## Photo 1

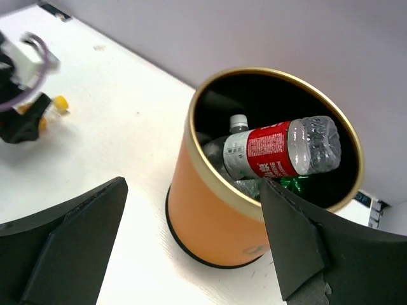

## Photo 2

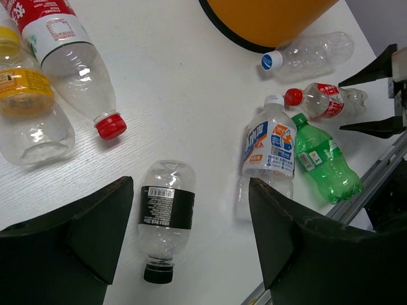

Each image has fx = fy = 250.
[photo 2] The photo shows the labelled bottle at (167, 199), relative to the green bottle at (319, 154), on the left.
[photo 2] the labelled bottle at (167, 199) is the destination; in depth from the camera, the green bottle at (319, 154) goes closer
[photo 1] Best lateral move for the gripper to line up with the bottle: right.
